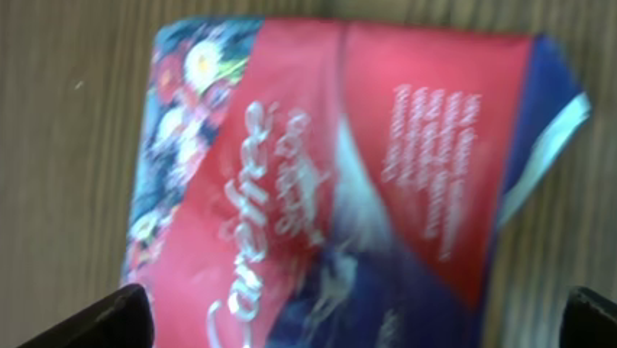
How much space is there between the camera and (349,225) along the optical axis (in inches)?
4.72

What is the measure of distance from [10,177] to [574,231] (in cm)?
28.4

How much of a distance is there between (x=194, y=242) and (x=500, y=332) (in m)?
0.103

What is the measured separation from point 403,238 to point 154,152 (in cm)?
7.8

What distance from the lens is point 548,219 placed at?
14.5cm

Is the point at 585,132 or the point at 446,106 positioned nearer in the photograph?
the point at 446,106

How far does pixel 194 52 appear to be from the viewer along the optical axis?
133mm

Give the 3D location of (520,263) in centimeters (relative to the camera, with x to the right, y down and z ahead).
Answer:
(7.0, 2.9, 15.0)

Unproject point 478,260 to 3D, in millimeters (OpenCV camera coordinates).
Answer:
(40, 20, 107)

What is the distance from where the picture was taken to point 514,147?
0.103 meters

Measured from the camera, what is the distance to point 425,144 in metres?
0.110

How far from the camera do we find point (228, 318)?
13.5 centimetres

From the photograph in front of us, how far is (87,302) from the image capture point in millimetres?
251

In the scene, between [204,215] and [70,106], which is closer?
[204,215]

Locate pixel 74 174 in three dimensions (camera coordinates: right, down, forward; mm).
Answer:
(-119, 0, 253)

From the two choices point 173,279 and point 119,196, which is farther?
point 119,196

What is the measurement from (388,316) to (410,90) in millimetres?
56

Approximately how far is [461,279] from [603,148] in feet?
0.226

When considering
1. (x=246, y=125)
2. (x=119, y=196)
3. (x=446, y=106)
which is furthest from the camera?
(x=119, y=196)

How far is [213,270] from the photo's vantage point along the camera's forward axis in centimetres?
13.6

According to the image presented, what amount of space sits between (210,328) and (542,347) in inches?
4.09

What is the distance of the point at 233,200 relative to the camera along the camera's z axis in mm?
131

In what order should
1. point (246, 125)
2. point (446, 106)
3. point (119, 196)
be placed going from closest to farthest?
point (446, 106), point (246, 125), point (119, 196)
